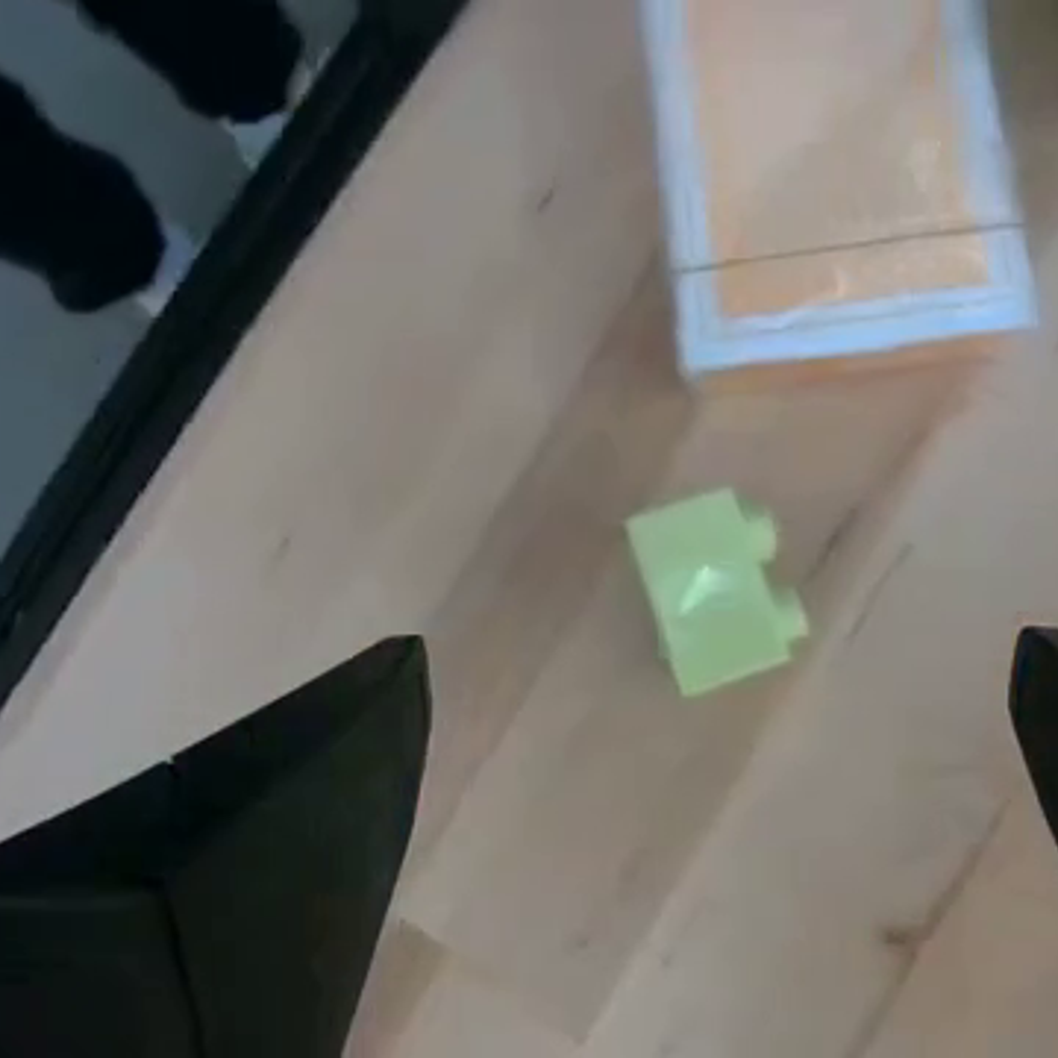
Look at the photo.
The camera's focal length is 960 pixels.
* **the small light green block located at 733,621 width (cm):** 2.0
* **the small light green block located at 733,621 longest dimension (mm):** 32
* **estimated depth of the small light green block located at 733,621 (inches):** 6.4
